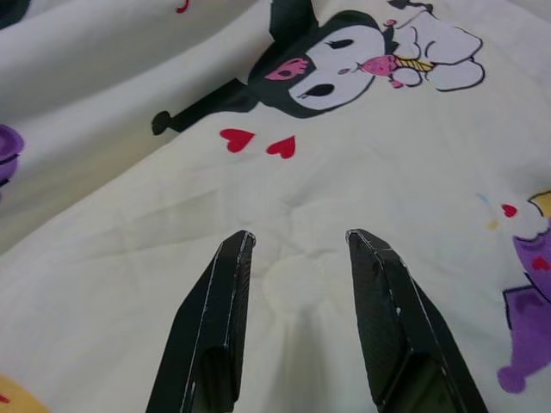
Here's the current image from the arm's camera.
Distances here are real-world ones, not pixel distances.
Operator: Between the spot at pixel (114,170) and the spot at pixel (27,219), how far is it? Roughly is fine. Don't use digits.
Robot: fifty-four millimetres
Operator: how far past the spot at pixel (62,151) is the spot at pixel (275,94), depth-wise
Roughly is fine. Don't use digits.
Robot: seventy millimetres
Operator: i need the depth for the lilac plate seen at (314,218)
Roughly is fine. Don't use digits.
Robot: not in this picture
